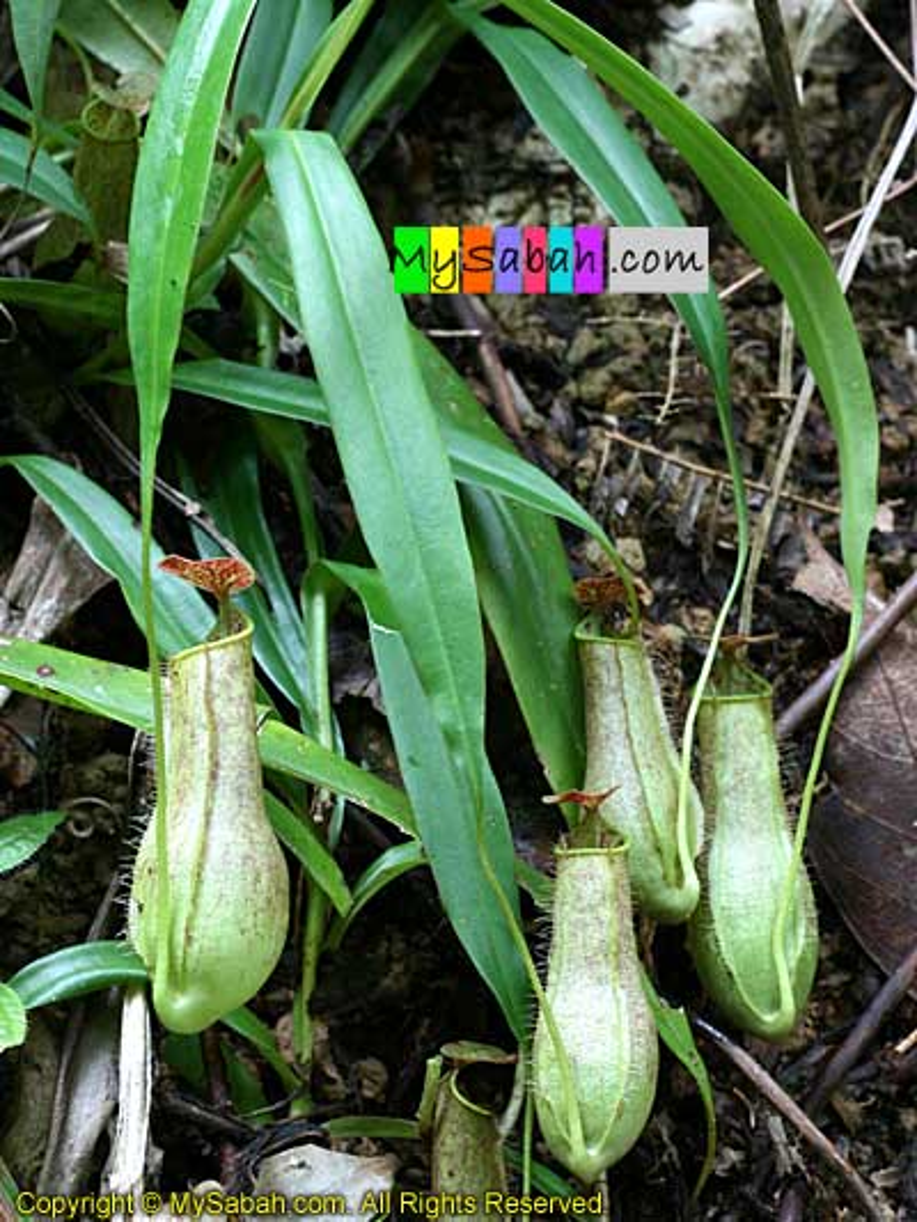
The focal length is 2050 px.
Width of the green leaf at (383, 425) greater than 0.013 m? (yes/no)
Yes
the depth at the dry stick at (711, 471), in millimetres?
724 mm
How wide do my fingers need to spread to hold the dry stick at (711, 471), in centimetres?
0.3 cm
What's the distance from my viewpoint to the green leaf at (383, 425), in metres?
0.521 m
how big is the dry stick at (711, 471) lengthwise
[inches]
3.8 in
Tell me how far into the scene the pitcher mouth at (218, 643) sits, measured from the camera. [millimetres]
528 mm
